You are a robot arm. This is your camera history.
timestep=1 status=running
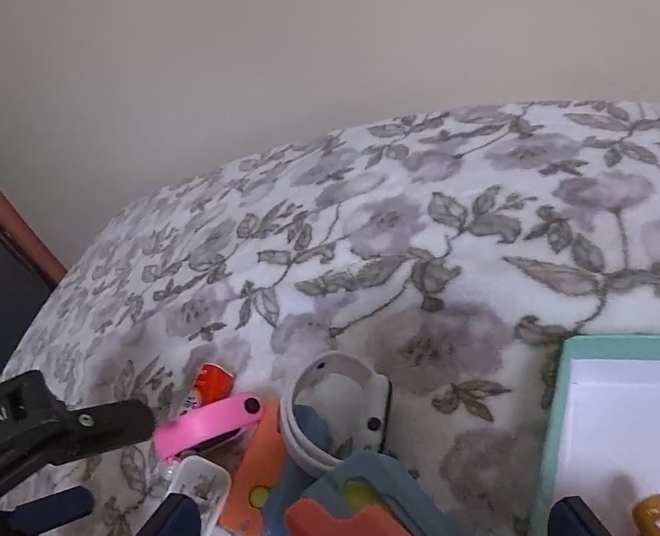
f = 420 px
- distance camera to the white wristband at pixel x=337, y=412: 8.0 in
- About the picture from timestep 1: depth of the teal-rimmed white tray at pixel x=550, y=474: 4.4 in
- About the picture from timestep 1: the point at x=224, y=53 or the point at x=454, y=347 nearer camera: the point at x=454, y=347
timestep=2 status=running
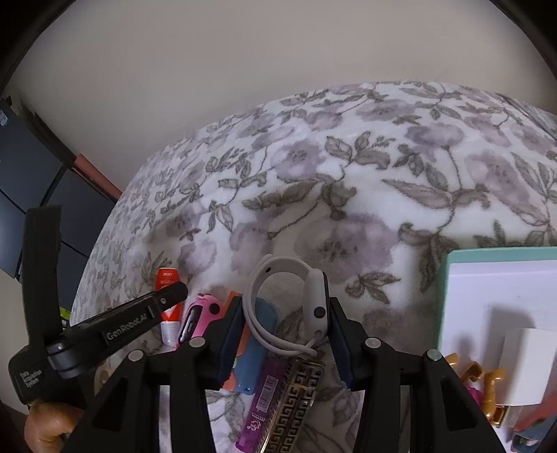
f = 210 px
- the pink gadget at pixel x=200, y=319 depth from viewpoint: 5.4 in
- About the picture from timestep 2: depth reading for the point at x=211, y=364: 2.7 in
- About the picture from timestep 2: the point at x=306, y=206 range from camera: 7.1 in
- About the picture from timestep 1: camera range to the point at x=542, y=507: 4.1 in
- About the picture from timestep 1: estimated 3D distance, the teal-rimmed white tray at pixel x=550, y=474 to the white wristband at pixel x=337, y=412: 4.6 in
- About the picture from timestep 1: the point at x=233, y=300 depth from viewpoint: 12.6 in
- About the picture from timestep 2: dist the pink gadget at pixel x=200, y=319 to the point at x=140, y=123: 29.7 in
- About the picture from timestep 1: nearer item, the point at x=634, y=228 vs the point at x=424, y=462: the point at x=424, y=462
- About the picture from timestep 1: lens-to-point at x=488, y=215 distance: 10.3 in
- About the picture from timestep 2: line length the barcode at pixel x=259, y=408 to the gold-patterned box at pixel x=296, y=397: 1.2 in
